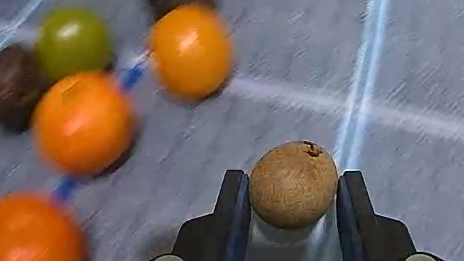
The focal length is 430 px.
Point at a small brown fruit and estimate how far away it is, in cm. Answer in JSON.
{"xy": [292, 183], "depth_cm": 10.7}
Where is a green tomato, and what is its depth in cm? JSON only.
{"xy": [75, 42], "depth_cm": 17.2}
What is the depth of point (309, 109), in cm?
18.1
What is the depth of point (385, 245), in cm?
8.5
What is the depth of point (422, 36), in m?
0.210
